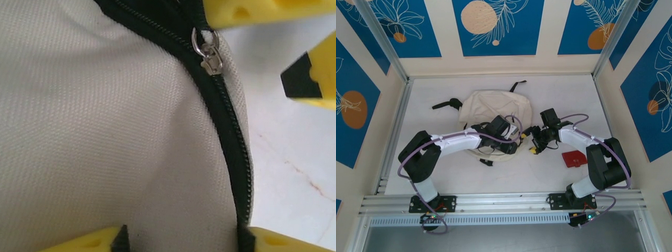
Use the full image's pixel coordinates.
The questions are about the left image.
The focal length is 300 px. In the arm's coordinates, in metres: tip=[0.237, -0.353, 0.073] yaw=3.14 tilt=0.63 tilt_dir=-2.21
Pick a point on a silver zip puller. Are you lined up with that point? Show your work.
Silver zip puller: pixel (206, 51)
Where the gripper would land if it went straight down: (183, 241)
Gap right in the picture ≈ 0.012 m
Gap up in the picture ≈ 0.063 m
Picture right, in the arm's axes = (cos(yaw), sin(yaw)) = (cos(3.14), sin(3.14)) = (-1.000, 0.002)
Picture up, in the arm's axes = (-sin(yaw), cos(yaw)) = (-0.002, -1.000)
Move = gap right × picture right + gap up × picture up = 0.012 × (-1.000, 0.002) + 0.063 × (-0.002, -1.000) = (-0.012, -0.063) m
Target = tip + move = (0.237, -0.353) + (-0.012, -0.063) = (0.225, -0.416) m
Length of the move = √((-0.012)² + (-0.063)²) = 0.064 m
Lined up (within 0.02 m)? 0.064 ≥ 0.02, so no
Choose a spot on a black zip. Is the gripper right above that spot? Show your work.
Black zip: pixel (228, 123)
Where the gripper would land if it went straight down: (183, 241)
Gap right in the picture ≈ 0.017 m
Gap up in the picture ≈ 0.037 m
Picture right, in the arm's axes = (cos(yaw), sin(yaw)) = (cos(3.14), sin(3.14)) = (-1.000, 0.002)
Picture up, in the arm's axes = (-sin(yaw), cos(yaw)) = (-0.002, -1.000)
Move = gap right × picture right + gap up × picture up = 0.017 × (-1.000, 0.002) + 0.037 × (-0.002, -1.000) = (-0.017, -0.037) m
Target = tip + move = (0.237, -0.353) + (-0.017, -0.037) = (0.220, -0.390) m
Length of the move = √((-0.017)² + (-0.037)²) = 0.041 m
Lined up (within 0.02 m)? 0.041 ≥ 0.02, so no
